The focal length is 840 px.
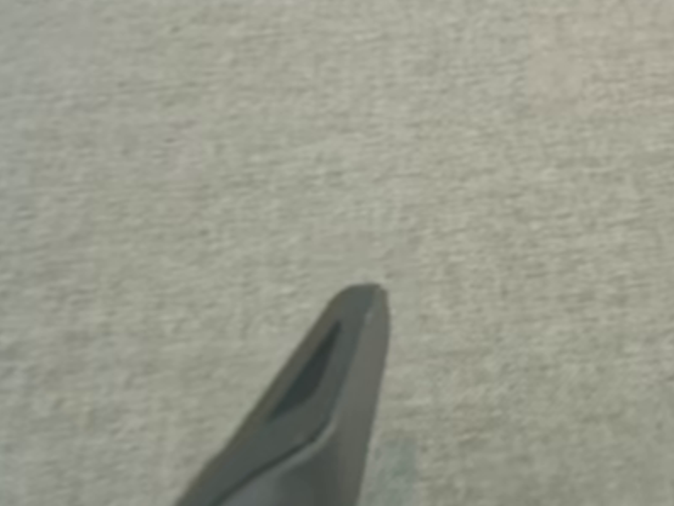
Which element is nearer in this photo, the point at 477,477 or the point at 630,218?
the point at 477,477

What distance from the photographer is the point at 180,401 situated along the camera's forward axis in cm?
13.5

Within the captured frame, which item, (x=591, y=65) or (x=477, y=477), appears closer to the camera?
(x=477, y=477)

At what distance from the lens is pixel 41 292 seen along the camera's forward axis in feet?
0.510

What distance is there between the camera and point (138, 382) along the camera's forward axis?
0.457ft

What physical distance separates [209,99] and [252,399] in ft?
0.243

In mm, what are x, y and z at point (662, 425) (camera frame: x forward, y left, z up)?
(114, -48, -25)

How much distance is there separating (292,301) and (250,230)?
1.9cm

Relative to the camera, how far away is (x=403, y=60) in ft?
0.583

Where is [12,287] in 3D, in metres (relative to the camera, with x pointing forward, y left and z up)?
(0.157, 0.054, -0.006)

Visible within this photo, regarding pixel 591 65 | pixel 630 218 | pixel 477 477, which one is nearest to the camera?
pixel 477 477

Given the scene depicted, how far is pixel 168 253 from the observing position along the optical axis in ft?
0.509

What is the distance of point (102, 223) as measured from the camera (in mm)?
163

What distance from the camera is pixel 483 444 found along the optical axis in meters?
0.119

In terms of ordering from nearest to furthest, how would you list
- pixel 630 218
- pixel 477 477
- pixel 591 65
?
pixel 477 477 → pixel 630 218 → pixel 591 65

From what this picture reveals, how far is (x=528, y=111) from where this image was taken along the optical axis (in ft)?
0.527

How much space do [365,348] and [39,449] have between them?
0.210ft

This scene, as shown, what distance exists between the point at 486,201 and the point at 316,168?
3.4 cm

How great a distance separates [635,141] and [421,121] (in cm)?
4.2

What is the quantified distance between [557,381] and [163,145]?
0.307ft

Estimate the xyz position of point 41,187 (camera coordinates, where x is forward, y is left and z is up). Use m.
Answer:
(0.173, 0.054, 0.013)

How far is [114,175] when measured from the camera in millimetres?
171
